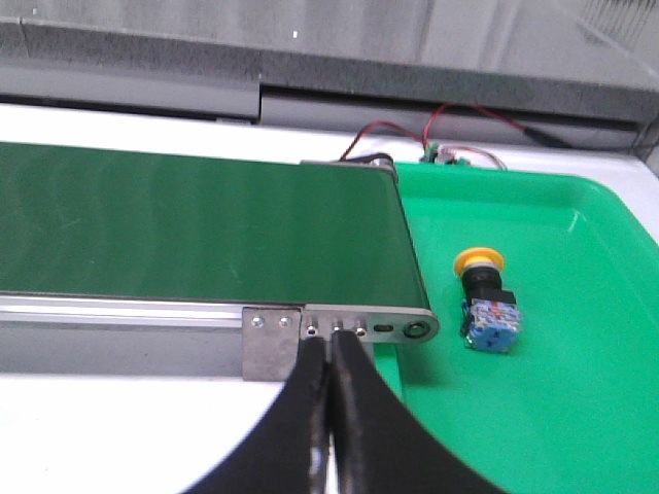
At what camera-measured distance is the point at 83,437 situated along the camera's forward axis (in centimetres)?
28.3

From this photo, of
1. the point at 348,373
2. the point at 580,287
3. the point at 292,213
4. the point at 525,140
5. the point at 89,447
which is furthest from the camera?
the point at 525,140

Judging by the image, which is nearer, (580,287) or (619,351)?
(619,351)

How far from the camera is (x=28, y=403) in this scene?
0.964 feet

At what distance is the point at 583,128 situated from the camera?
600 mm

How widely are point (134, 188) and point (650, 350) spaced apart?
0.388 metres

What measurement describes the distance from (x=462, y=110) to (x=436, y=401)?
0.363 metres

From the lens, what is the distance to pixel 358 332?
0.290 meters

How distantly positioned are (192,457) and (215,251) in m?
0.116

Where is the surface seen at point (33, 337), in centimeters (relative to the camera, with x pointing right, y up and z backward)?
(-16.4, -5.7, -28.7)

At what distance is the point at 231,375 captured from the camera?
324 millimetres

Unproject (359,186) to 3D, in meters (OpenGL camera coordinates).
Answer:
(0.025, 0.037, -0.382)

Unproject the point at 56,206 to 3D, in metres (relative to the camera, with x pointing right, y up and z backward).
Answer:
(-0.171, 0.018, -0.324)

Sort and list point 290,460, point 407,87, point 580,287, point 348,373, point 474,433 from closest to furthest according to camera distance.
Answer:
1. point 290,460
2. point 348,373
3. point 474,433
4. point 580,287
5. point 407,87

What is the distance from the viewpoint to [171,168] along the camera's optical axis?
1.218 ft

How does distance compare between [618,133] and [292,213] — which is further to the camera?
[618,133]

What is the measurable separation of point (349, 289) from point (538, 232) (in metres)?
0.257

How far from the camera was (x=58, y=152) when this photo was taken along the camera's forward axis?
369 millimetres

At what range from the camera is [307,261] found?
31.2cm

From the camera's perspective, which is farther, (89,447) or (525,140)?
(525,140)

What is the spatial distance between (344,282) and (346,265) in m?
0.016

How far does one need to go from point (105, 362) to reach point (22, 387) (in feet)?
0.159

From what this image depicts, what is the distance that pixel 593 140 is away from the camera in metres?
0.613
